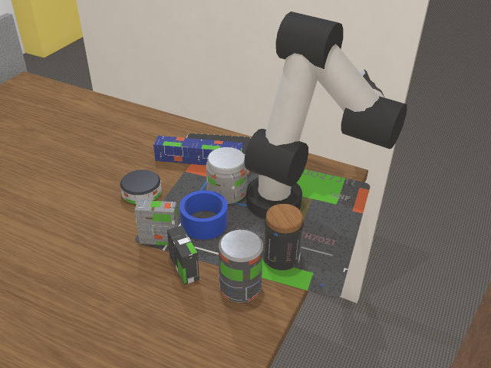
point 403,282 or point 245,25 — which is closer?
point 245,25

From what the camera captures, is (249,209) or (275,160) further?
(249,209)

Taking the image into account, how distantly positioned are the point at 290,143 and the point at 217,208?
0.671 ft

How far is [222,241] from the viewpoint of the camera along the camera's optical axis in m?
0.869

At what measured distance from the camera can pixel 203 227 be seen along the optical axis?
1.005m

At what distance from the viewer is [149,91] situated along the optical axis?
178.6 centimetres

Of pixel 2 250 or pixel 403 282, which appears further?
pixel 403 282

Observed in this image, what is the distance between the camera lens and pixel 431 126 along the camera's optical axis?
2.868 m

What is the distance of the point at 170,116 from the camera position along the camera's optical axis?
1.384m

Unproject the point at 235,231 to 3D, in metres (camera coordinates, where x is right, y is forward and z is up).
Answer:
(-0.018, 0.887, -0.081)

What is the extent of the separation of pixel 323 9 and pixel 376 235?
1131mm

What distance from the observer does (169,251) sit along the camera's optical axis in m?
0.973

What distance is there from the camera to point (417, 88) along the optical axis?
3208 mm

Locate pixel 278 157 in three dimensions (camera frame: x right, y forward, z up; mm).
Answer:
(63, 992, 50)

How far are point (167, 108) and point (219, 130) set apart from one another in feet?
1.697

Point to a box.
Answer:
[188, 149]

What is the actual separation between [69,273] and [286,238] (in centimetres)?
40.0

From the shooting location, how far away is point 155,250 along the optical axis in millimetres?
1003
